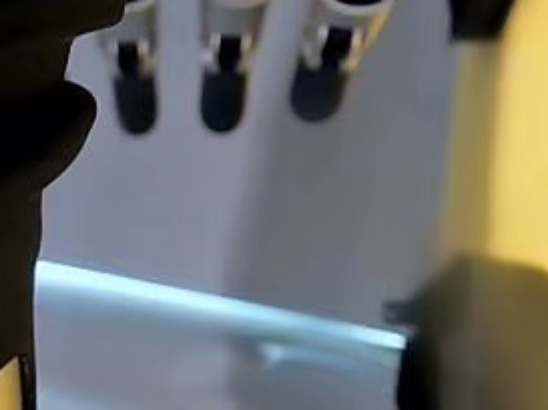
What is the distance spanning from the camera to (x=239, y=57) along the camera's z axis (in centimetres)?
18.0

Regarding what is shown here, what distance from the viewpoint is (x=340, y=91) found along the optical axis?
185 millimetres

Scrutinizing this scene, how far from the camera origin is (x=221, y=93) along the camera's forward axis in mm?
197

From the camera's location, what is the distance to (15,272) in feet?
0.23

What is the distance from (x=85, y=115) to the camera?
0.07 m

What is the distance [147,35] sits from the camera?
0.15 m
